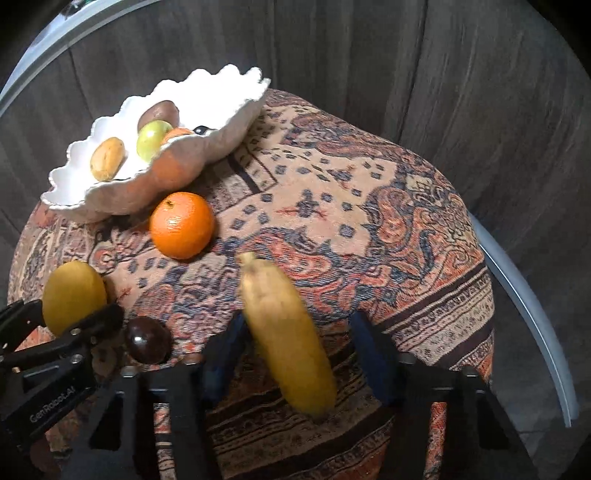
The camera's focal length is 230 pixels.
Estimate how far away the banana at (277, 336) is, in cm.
10.7
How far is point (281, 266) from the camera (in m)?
0.143
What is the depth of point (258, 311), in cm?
10.5
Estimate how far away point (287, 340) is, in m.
0.096
